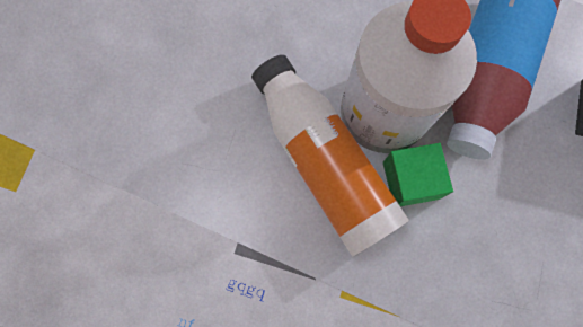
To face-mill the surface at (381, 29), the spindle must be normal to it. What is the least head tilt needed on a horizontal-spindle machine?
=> 35°
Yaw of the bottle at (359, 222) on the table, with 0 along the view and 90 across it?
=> 35°
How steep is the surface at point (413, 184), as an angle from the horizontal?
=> 0°
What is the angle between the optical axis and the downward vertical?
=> 13°
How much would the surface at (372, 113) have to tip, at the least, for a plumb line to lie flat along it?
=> 0°
